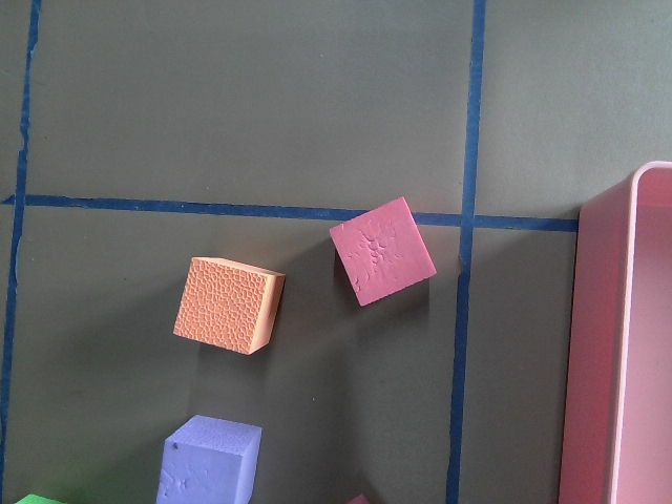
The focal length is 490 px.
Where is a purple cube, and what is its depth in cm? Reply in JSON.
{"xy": [208, 467], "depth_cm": 35.9}
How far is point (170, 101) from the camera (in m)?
0.431
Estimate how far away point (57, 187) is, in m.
0.439
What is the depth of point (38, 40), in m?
0.444
